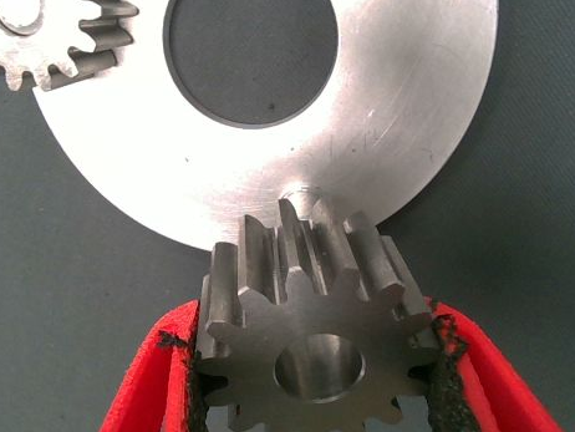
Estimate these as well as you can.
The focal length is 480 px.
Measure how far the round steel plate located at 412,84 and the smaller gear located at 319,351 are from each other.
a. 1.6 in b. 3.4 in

b

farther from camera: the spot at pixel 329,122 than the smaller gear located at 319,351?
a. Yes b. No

a

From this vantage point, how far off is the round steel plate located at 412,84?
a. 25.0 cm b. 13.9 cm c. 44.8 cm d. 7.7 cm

b

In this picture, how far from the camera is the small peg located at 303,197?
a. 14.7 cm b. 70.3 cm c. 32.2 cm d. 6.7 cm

a

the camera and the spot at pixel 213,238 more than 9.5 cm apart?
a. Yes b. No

a

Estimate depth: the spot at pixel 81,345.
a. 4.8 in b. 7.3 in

b

